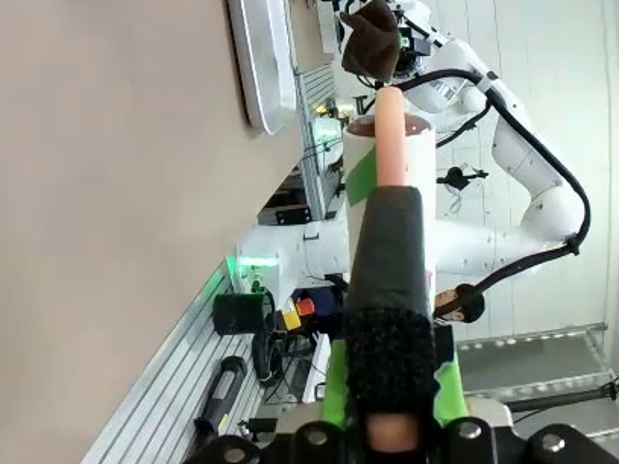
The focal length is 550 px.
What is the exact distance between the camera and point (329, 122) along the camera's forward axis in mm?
2379

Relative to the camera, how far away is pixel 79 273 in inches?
15.44

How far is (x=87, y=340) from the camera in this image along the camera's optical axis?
0.390 meters

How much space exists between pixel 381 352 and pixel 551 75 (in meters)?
4.062

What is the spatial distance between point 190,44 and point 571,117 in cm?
371.9

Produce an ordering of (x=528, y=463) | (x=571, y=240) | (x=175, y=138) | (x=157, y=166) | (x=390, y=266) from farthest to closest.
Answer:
(x=571, y=240)
(x=175, y=138)
(x=157, y=166)
(x=390, y=266)
(x=528, y=463)

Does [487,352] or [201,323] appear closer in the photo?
[201,323]

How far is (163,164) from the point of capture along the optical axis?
54.8 cm

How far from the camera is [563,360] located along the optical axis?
412.3 centimetres

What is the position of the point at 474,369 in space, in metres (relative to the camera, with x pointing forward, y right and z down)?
(4.321, 1.339, 1.149)

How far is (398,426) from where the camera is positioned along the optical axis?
0.113m

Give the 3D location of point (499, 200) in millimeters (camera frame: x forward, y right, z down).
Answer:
(3827, 1377, -215)

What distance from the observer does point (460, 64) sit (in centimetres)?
108.9

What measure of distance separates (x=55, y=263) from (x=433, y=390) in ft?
1.059

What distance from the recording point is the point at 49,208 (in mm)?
361

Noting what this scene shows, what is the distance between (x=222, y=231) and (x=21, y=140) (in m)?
0.378

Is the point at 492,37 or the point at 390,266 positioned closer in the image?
the point at 390,266

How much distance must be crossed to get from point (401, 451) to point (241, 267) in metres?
1.015

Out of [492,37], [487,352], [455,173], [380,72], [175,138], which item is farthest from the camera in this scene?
[487,352]

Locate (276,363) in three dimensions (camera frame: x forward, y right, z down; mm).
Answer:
(1241, -77, 301)

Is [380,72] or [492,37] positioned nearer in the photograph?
[380,72]

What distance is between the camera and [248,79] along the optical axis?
2.625ft

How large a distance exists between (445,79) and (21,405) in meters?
1.020
